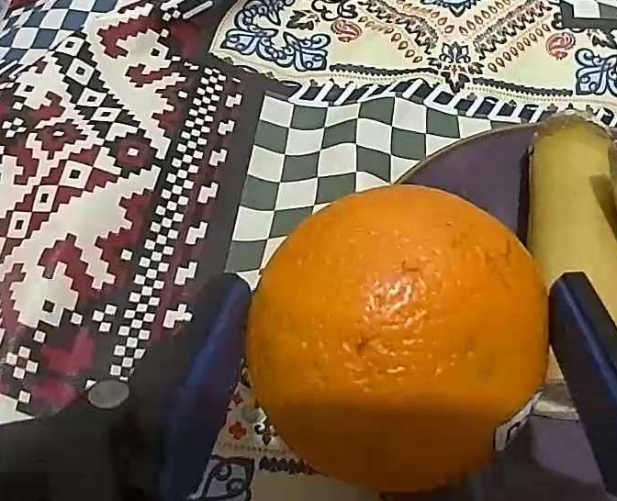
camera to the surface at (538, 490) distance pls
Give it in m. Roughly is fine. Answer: 0.15 metres.
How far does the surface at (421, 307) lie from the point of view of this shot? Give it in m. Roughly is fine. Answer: 0.09 metres.
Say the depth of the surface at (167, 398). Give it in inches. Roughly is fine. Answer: 3 inches.
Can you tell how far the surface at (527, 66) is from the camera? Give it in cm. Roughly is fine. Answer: 24 centimetres.
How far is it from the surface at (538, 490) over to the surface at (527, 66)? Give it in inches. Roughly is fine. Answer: 7 inches.
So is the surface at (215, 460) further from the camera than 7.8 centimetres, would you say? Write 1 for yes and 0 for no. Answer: 1
